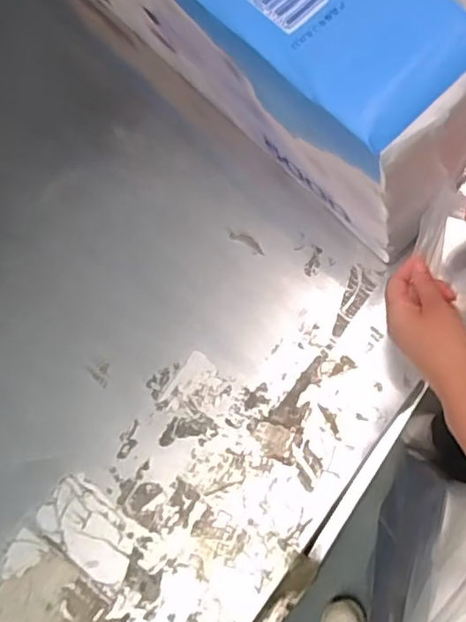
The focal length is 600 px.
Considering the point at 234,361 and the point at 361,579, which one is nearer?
the point at 234,361

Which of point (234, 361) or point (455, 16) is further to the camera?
point (234, 361)

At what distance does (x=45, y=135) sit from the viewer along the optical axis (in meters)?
0.838

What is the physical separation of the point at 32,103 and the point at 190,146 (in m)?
0.219

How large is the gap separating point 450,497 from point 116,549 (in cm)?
36.7

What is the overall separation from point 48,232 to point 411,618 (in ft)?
1.895

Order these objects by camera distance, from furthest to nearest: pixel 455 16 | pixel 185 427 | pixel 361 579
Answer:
pixel 361 579, pixel 185 427, pixel 455 16

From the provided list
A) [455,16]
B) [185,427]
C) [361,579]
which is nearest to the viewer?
[455,16]

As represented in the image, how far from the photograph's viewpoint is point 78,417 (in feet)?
2.429

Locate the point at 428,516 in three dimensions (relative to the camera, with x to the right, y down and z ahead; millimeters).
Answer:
(255, 263, 775)

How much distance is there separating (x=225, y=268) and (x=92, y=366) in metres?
0.185

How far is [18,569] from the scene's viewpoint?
72.3 centimetres

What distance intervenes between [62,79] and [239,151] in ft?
0.868

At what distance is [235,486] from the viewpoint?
684mm

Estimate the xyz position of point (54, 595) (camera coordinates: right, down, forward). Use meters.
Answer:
(-0.172, 0.287, 0.711)

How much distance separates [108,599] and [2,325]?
1.054 ft

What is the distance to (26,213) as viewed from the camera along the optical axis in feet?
2.592

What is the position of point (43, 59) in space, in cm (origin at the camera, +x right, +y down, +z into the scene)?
(-25.5, -35.6, 88.3)

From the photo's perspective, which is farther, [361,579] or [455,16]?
[361,579]

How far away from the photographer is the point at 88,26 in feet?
3.129

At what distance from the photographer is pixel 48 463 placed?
0.737 meters

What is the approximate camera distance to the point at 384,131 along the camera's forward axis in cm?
39.9

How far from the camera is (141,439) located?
71.9 centimetres
